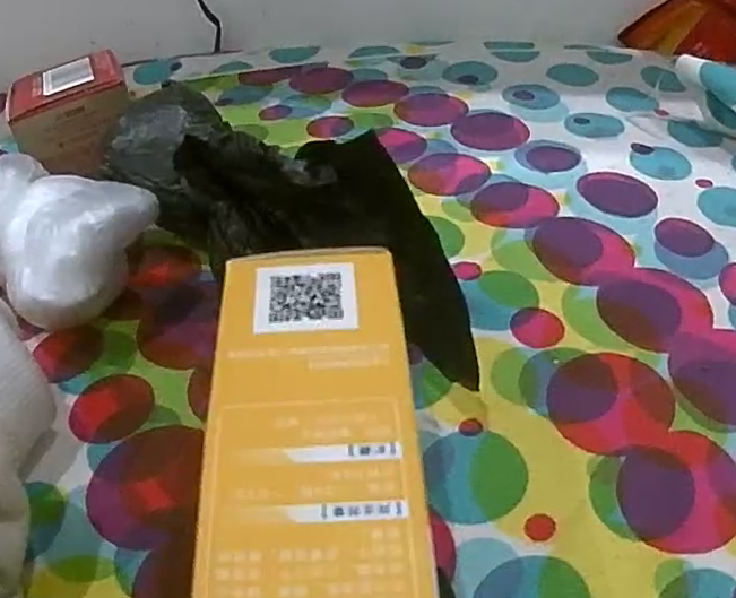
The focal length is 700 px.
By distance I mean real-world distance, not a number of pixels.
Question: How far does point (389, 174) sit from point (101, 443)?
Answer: Around 9.7 centimetres.

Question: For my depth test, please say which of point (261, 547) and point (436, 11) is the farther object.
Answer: Point (436, 11).

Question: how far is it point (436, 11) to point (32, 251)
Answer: Around 24.0 centimetres.

